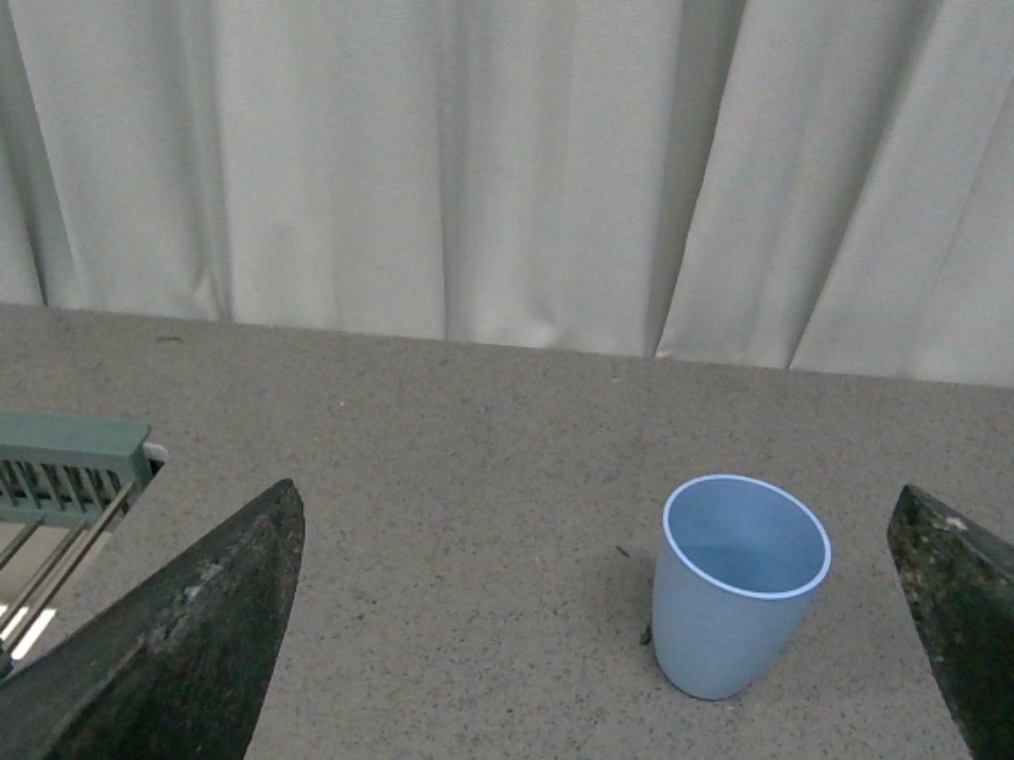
**what length is the cup near x=745, y=559**
The true length of the cup near x=745, y=559, not its pixel size, is 11.3 cm.

**How wide is the cup near x=745, y=559 from the gripper's point of view?**
For the cup near x=745, y=559, the width is 7.3 cm.

**Depth reading at the cup near x=745, y=559?**
The scene depth at the cup near x=745, y=559 is 38.8 cm.

